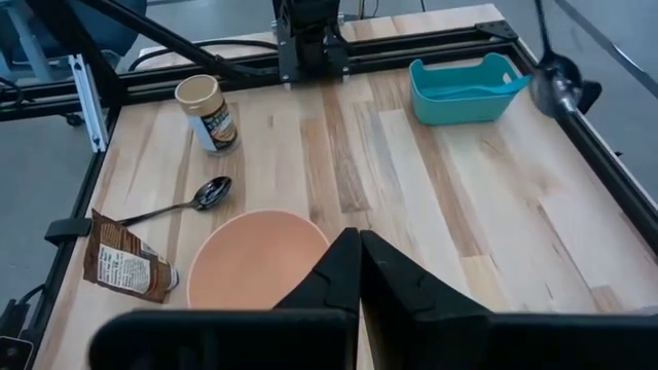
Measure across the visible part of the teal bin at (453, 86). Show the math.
Physical span ≈ 16.1 cm
Edges: (411, 94), (527, 84)
Span in the image = √((527 − 411)² + (94 − 84)²) = 116 px
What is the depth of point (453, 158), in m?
0.493
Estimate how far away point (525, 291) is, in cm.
37.8
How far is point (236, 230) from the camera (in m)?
0.374
